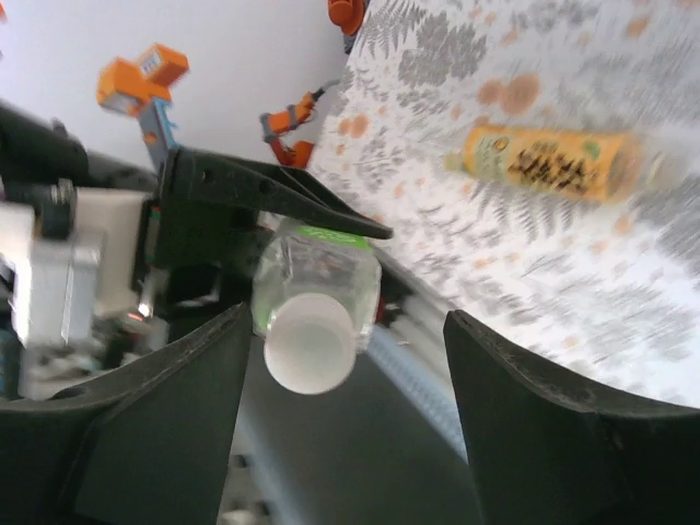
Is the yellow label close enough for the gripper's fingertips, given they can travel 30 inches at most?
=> yep
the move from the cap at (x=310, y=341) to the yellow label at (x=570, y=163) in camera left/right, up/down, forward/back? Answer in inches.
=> right: 8.2 inches, up: 4.5 inches and forward: 9.0 inches
